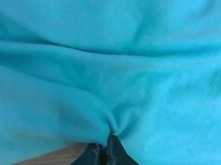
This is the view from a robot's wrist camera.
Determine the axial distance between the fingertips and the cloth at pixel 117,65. 3.0 centimeters
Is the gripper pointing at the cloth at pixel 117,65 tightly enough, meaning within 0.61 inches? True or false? false
